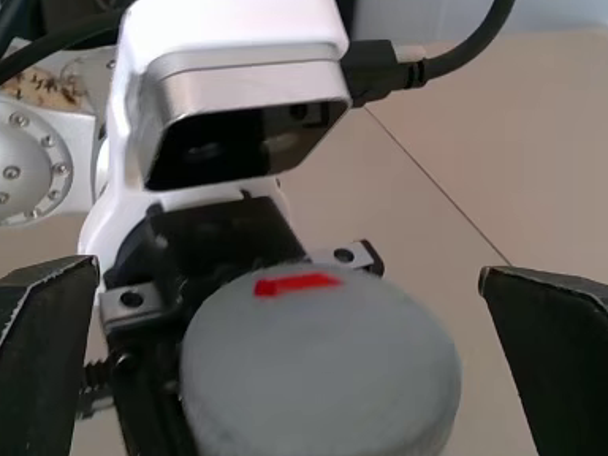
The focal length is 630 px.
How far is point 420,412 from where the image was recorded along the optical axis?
0.316 ft

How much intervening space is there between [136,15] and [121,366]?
72 mm

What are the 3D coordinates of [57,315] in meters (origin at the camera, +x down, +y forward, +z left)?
(0.012, 0.081, 0.033)

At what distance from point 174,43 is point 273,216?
0.061m

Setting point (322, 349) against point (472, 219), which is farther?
point (472, 219)

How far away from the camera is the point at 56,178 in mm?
218

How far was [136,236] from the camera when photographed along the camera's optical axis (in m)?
0.161

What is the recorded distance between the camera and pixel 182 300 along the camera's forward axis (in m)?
0.140

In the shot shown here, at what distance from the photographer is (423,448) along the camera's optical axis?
0.094 metres

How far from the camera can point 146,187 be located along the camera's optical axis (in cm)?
14.8

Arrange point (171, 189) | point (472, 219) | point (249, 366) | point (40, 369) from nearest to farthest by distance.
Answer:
point (40, 369)
point (249, 366)
point (171, 189)
point (472, 219)

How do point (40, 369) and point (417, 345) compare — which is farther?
point (417, 345)

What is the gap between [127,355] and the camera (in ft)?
0.434

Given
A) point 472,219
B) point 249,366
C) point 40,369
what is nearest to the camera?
point 40,369

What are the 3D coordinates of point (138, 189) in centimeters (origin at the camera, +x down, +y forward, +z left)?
(-1.0, 15.5, 4.2)

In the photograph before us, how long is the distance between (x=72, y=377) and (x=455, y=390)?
0.192 feet

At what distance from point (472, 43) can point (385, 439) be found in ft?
0.383

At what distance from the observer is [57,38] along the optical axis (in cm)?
16.3

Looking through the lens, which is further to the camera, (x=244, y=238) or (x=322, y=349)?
(x=244, y=238)

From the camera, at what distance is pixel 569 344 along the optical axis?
0.083m

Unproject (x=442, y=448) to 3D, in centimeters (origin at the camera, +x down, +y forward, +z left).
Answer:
(3.4, 9.9, -2.1)

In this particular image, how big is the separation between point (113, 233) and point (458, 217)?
355 mm

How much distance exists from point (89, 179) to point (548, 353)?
0.179 metres
